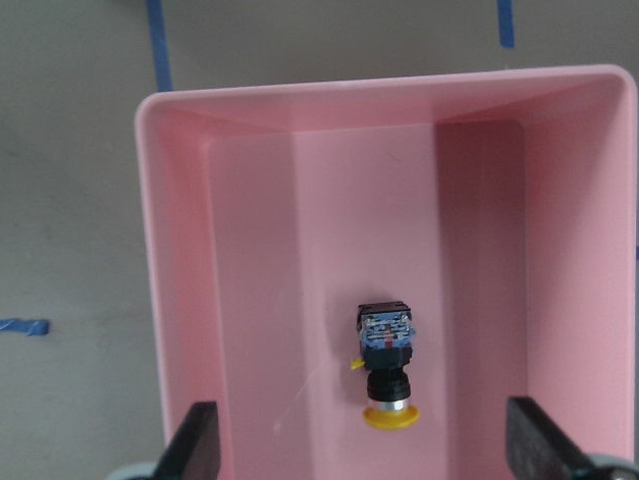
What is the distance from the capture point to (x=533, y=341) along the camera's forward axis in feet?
1.093

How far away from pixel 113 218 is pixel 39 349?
0.108 metres

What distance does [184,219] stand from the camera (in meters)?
0.280

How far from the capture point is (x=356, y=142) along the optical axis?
32.3 centimetres

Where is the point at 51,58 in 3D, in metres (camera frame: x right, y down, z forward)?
(-0.179, -0.121, 0.316)

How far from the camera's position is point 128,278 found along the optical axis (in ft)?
1.083

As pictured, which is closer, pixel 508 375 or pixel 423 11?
pixel 423 11

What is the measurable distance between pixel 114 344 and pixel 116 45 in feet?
0.672

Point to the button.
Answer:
(389,366)

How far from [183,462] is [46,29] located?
1.037 feet

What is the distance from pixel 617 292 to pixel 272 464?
0.250 metres

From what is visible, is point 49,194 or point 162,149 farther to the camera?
point 49,194

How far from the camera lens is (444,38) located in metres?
0.318

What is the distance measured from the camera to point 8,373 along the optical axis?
33.6 centimetres

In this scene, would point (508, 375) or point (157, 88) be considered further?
point (508, 375)

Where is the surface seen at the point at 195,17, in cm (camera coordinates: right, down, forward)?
(-8.2, -14.7, 31.4)

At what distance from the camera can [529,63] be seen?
320 millimetres

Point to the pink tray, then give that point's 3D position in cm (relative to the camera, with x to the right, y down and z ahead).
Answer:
(179, 248), at (-7.8, 0.5, 26.5)

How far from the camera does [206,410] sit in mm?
139
